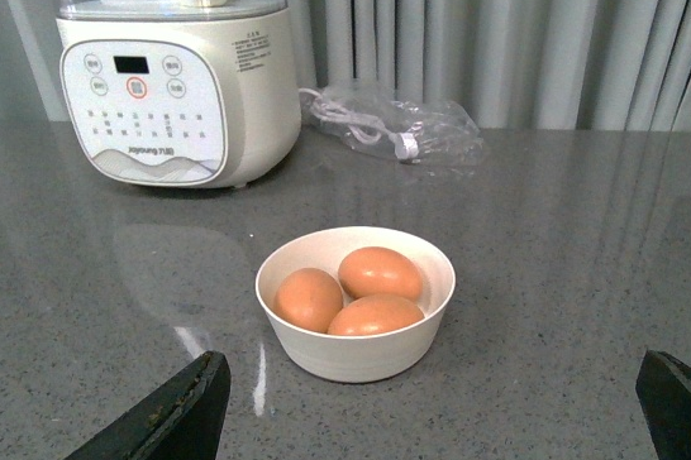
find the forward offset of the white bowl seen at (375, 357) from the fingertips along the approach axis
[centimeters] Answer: 13.0 cm
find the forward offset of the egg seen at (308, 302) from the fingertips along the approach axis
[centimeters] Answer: 16.3 cm
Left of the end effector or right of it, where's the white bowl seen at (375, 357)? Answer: Left
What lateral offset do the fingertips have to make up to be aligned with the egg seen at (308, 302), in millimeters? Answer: Left 52 mm
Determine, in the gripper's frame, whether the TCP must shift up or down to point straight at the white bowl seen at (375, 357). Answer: Down
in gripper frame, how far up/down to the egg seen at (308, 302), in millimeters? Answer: Down 102 mm
